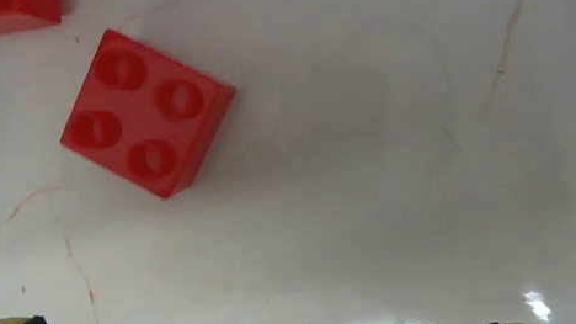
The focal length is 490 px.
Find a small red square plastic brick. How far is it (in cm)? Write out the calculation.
Location: (145, 118)
Edges: (118, 174), (171, 60)
Size in the image = √((171 - 118)² + (174 - 60)²) = 126 px
True size ≈ 3.0 cm
Depth = focal length × true size / size in the image = 490 × 3.0 / 126 = 11.7 cm
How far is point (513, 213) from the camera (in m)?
0.125
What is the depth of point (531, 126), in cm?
12.2
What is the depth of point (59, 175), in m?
0.141
